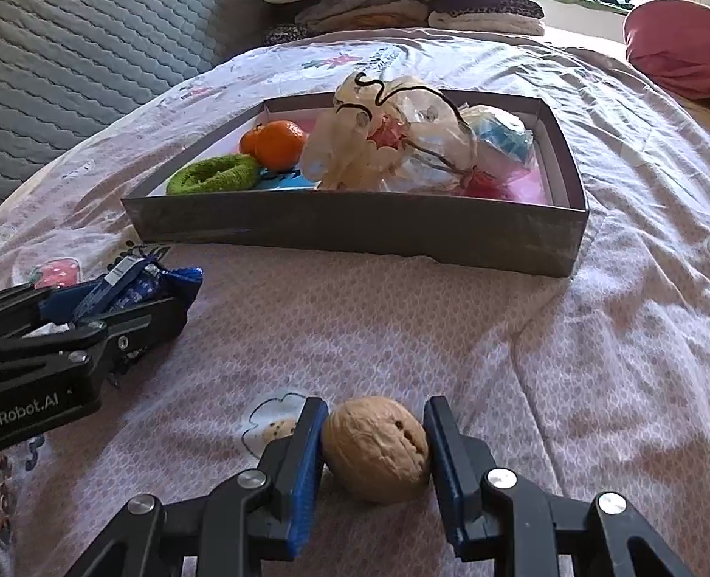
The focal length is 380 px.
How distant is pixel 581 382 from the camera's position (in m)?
0.118

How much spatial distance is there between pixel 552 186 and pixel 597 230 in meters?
0.044

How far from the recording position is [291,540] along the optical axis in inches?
2.44

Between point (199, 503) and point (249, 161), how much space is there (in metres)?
0.250

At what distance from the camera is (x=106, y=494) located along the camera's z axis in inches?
4.38

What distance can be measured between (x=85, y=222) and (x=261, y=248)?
25.3 cm

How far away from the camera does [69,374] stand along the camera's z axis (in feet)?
0.283

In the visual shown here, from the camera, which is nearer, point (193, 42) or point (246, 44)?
point (193, 42)

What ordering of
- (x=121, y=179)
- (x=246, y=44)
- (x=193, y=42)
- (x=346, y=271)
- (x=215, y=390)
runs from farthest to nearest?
1. (x=246, y=44)
2. (x=193, y=42)
3. (x=121, y=179)
4. (x=346, y=271)
5. (x=215, y=390)

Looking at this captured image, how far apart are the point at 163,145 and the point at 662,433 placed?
19.58 inches

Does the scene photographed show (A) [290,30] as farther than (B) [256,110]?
Yes

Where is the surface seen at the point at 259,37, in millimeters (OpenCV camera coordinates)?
(-366, -938, 1131)

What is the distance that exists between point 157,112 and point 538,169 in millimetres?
660

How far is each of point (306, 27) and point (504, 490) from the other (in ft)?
4.890

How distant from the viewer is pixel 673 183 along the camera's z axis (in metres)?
0.210

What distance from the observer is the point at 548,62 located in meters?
0.488

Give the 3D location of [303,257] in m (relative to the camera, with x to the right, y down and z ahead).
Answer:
(-0.027, -0.016, 0.196)

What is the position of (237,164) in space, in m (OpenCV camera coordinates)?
(-0.091, -0.097, 0.270)

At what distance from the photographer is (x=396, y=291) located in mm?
167

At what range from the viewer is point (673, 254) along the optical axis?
0.509 ft

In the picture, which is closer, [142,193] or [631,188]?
[631,188]

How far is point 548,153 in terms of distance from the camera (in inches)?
9.56

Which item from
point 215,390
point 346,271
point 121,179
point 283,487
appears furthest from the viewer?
point 121,179
